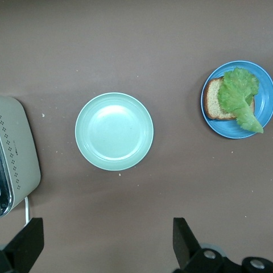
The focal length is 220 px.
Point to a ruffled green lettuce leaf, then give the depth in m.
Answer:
(238, 94), 0.542 m

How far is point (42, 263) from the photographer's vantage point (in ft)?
1.94

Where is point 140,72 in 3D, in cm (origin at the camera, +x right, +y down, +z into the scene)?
(1.0, -16.5, 57.1)

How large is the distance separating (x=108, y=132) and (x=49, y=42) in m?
0.27

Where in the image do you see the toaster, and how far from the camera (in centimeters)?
[15,153], 43.5 centimeters

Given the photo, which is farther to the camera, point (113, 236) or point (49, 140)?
point (113, 236)

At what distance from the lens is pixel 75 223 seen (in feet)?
1.94

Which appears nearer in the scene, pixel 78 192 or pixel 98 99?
pixel 98 99

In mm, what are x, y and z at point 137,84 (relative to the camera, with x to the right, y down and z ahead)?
(1, -136, 572)

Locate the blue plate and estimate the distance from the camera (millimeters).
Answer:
(267, 97), 591 millimeters

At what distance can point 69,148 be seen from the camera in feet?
1.87

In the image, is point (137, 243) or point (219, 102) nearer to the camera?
point (219, 102)

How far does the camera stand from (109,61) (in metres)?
0.56

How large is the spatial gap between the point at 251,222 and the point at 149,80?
491mm

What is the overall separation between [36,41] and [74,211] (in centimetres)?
45.3

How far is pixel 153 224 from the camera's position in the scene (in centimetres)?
61.2

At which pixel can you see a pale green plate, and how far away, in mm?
(114, 131), 573 mm

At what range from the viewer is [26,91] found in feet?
1.79

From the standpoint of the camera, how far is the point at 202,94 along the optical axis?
57.1cm

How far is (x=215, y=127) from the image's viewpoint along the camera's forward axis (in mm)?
586

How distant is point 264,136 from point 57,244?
0.64m
